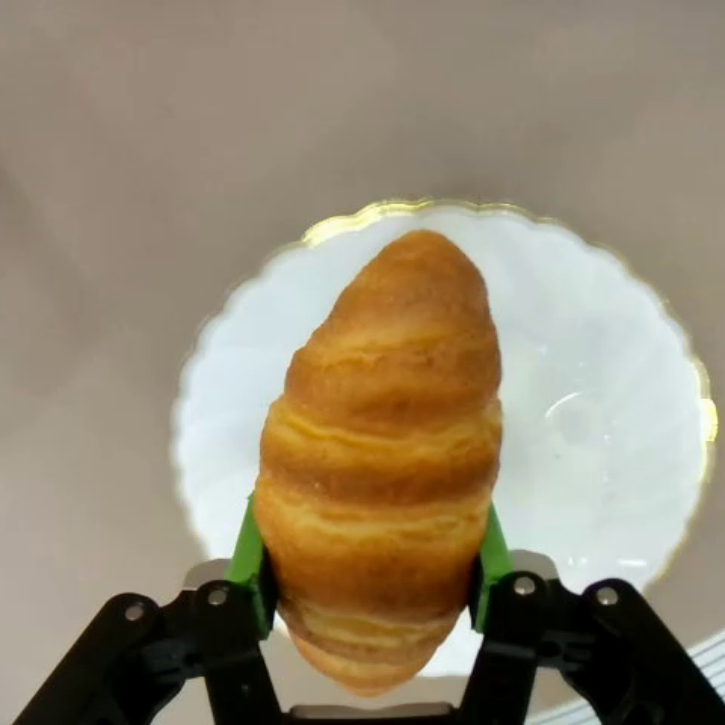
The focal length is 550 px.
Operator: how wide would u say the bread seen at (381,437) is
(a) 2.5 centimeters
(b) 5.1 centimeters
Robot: b
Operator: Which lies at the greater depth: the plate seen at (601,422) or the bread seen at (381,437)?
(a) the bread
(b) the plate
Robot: b
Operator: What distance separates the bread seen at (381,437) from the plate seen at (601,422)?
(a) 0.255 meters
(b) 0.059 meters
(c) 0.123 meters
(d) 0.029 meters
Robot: c
